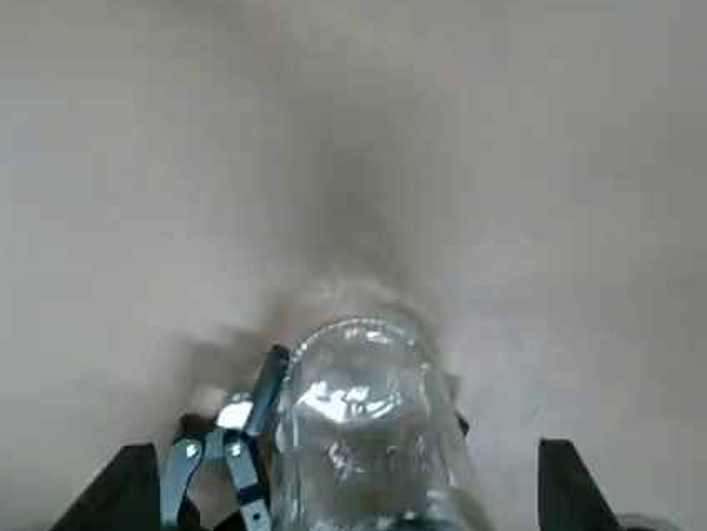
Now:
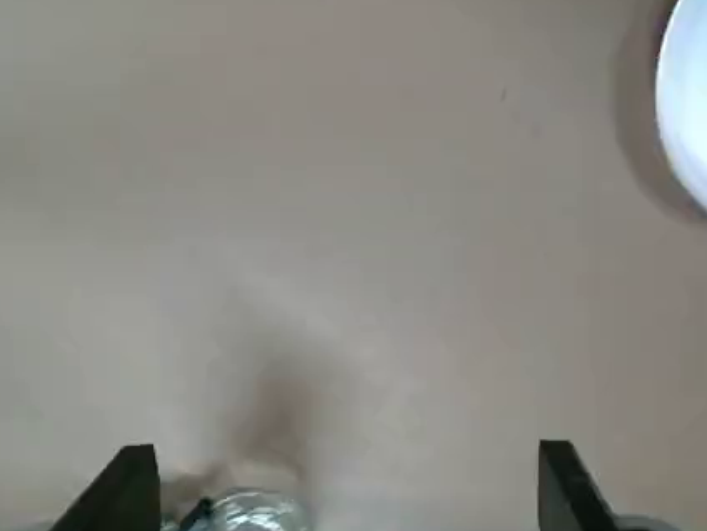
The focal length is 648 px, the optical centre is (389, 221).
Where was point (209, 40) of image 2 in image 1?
out of view
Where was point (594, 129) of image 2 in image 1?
out of view
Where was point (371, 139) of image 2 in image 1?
out of view
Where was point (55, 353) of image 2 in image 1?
[20, 194]
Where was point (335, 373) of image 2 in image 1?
[392, 109]
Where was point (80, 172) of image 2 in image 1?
out of view
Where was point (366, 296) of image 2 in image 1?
out of view
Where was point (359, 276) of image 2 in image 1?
out of view
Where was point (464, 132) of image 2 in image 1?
out of view
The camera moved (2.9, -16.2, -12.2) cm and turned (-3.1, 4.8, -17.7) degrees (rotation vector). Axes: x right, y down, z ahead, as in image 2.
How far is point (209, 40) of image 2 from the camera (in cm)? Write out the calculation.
Match in image 1: out of view, so can't triangulate
Estimated depth ≈ 34.7 cm
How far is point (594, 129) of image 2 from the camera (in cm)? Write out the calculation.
Match in image 1: out of view, so can't triangulate
Estimated depth ≈ 37.1 cm
